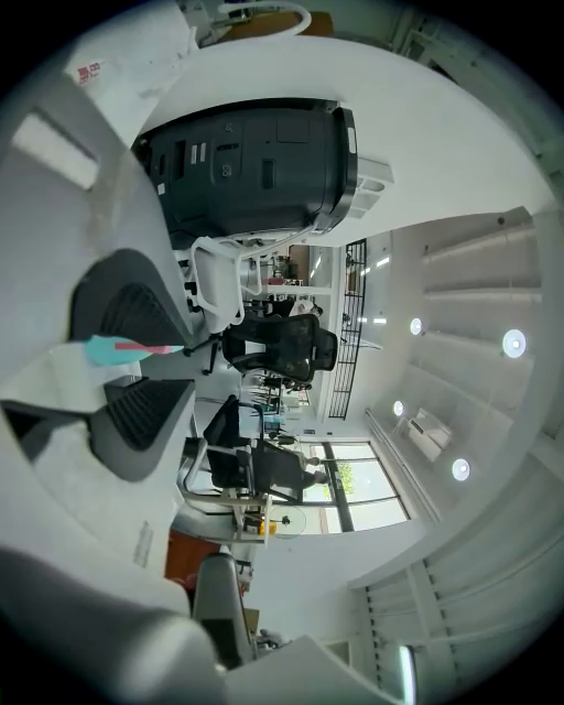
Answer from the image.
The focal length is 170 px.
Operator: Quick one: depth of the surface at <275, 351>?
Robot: Estimated at 119.8 cm.
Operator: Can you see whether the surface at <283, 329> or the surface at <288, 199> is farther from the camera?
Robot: I think the surface at <283, 329>.
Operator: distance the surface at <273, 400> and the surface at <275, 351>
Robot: roughly 363.9 cm
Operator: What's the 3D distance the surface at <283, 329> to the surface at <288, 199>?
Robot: Estimated: 77.5 cm.
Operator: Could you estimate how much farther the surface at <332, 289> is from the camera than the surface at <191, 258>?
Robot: About 437.0 cm further away.
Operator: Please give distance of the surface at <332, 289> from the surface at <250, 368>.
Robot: Approximately 472.0 cm.
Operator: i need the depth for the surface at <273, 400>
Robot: Somewhere near 459.4 cm.
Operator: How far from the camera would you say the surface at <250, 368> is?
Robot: About 129.6 cm.
